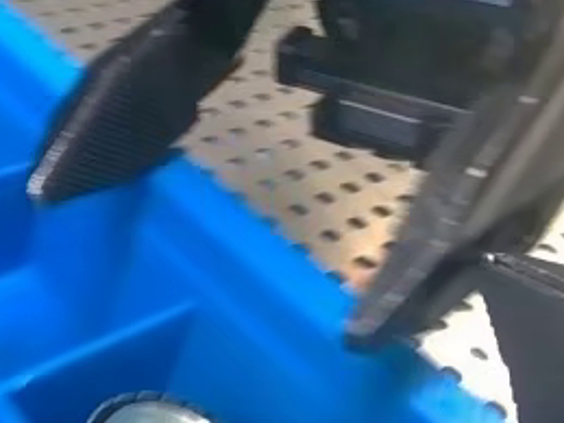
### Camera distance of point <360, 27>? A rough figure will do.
19 centimeters.

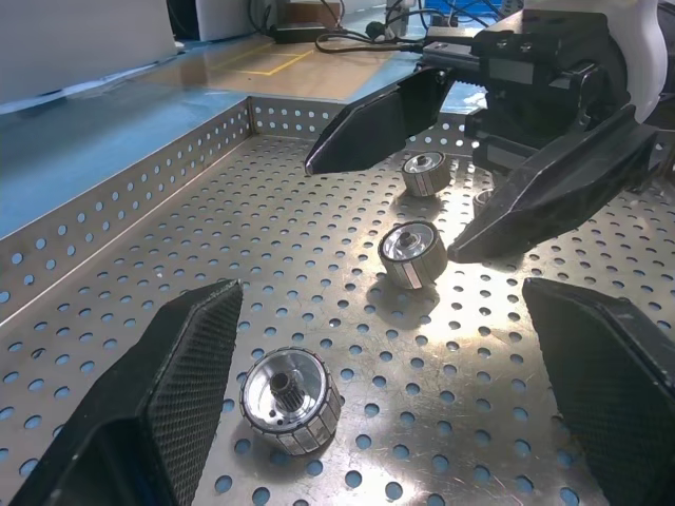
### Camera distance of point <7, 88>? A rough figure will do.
50 centimeters.

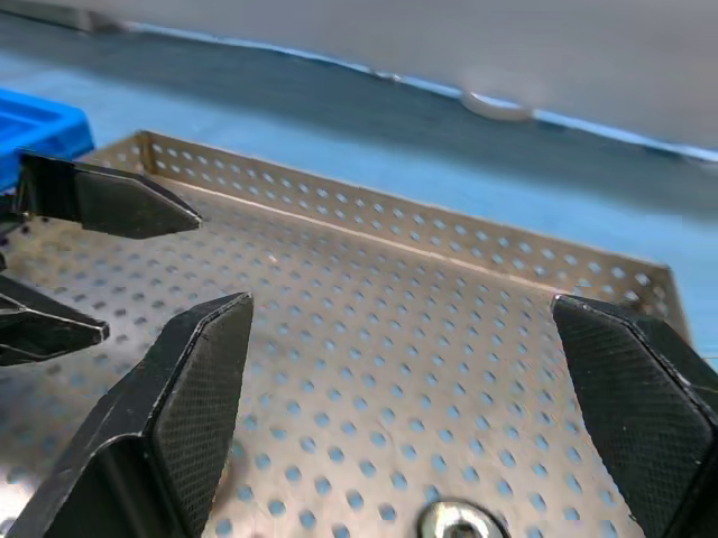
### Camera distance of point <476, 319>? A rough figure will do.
27 centimeters.

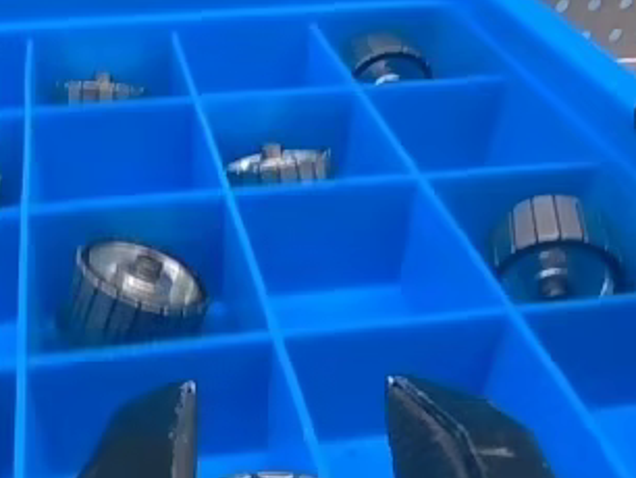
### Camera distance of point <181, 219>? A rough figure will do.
21 centimeters.

